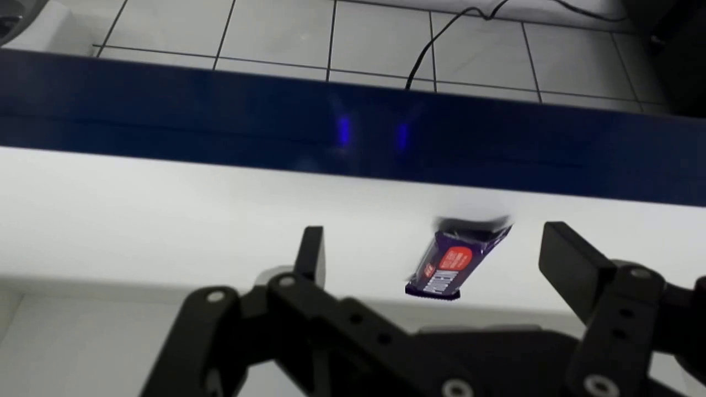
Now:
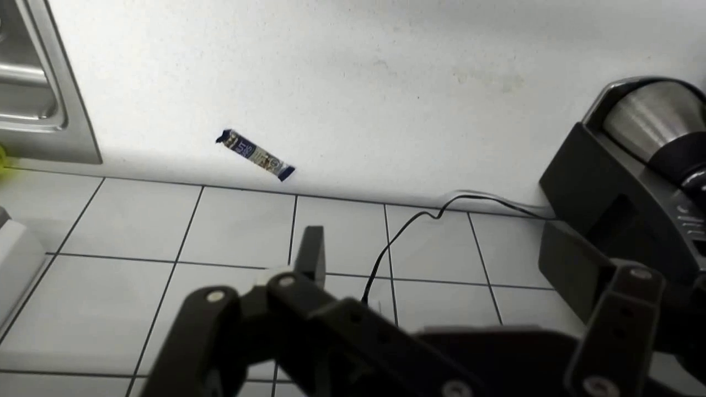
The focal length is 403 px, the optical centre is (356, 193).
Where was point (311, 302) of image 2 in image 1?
on the gripper
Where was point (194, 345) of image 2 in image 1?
on the gripper
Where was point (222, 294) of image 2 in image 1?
on the gripper
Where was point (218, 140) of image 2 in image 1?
out of view
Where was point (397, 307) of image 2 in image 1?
hidden
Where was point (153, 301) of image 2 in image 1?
hidden
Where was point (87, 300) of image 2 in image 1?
hidden
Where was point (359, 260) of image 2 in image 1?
[401, 63]
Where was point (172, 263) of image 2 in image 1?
[213, 58]
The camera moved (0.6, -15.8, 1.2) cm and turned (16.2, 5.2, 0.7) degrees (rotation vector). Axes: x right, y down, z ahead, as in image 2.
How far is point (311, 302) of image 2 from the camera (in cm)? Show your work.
Same point in image 1: it moves with the camera, so can't triangulate
Depth: about 10.2 cm
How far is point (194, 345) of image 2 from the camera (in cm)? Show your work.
Same point in image 1: it moves with the camera, so can't triangulate
Depth: about 8.7 cm
